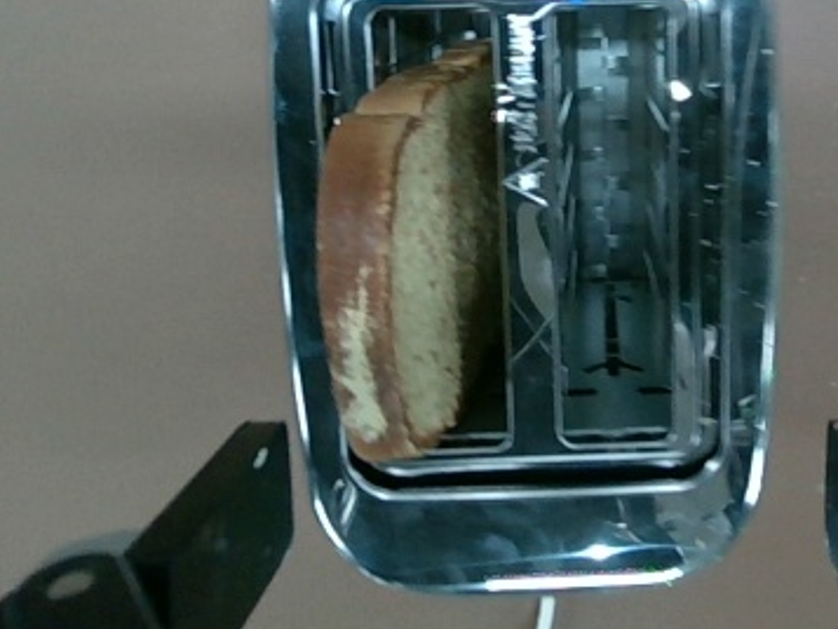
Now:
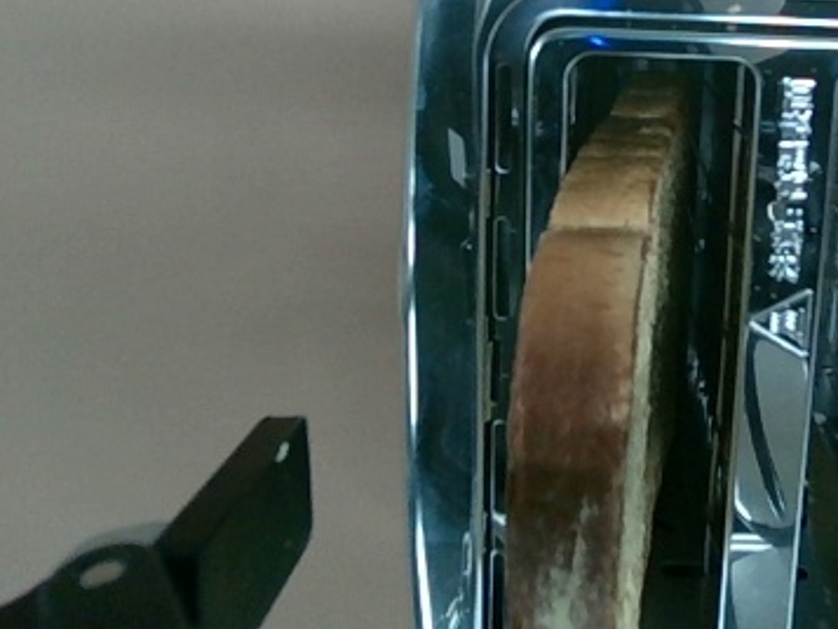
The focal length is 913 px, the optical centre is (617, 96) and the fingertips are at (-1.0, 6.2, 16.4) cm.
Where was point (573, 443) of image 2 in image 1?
[354, 229]
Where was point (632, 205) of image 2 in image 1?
[410, 101]
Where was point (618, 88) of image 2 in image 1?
[432, 45]
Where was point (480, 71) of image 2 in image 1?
[311, 23]
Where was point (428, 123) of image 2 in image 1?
[281, 60]
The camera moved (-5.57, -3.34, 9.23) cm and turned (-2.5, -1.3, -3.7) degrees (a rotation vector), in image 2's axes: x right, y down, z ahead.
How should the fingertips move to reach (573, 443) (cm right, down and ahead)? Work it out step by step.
Match in image 1: (354, 229)
Lens distortion: small
Without the rotation = (354, 229) rotated by (2.5, 1.3, 3.7) degrees = (371, 172)
Parallax in y = 172 − 443 = -271 px
Pixels from centre = 172 − 96 = 76 px
Depth = (focal length × move down − pixels from centre × move ahead) / parallax = (913 × (-3.34) − 76 × 9.23) / (-271) = (-3049.42 − 701.48) / (-271) = -3750.9 / (-271) = 13.8 cm
Right of the camera = (x − centre x) × depth / focal length = (573 − 617) × 13.8 / 913 = -0.7 cm
Down from the camera = (y − centre y) × depth / focal length = (443 − 96) × 13.8 / 913 = 5.2 cm
From the fingertips = (right, down, depth) − fingertips = (-0.7, 5.2, 13.8) − (-1.0, 6.2, 16.4) = (0.3, -1.0, -2.6) cm
Would the fingertips close on that exact spot? maybe
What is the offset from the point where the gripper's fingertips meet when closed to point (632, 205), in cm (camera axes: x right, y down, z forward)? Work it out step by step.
Match in image 1: (410, 101)
Lens distortion: small
Without the rotation = (410, 101) rotated by (2.5, 1.3, 3.7) degrees = (433, 49)
Parallax in x = 433 − 632 = -199 px
Pixels from centre = 433 − 617 = -184 px
Depth = (focal length × move right − pixels from centre × move ahead) / parallax = (913 × (-5.57) − (-184) × 9.23) / (-199) = (-5085.41 − (-1698.32)) / (-199) = -3387.09 / (-199) = 17.0 cm
Right of the camera = (x − centre x) × depth / focal length = (632 − 617) × 17.0 / 913 = 0.3 cm
Down from the camera = (y − centre y) × depth / focal length = (205 − 96) × 17.0 / 913 = 2.0 cm
From the fingertips = (right, down, depth) − fingertips = (0.3, 2.0, 17.0) − (-1.0, 6.2, 16.4) = (1.3, -4.2, 0.6) cm
Would the fingertips close on that exact spot? no
